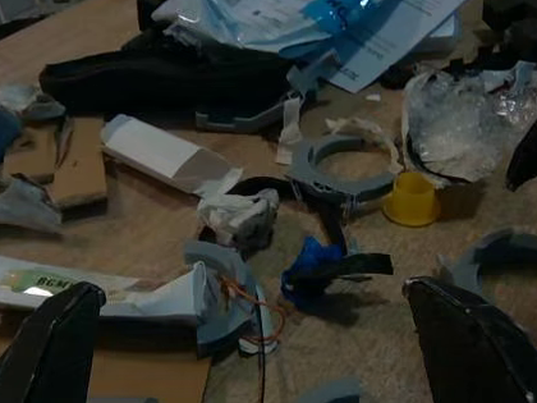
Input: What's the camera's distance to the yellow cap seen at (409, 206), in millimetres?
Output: The yellow cap seen at (409, 206) lies at roughly 281 mm from the camera.
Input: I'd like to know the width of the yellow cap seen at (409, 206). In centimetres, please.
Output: The true width of the yellow cap seen at (409, 206) is 2.7 cm.
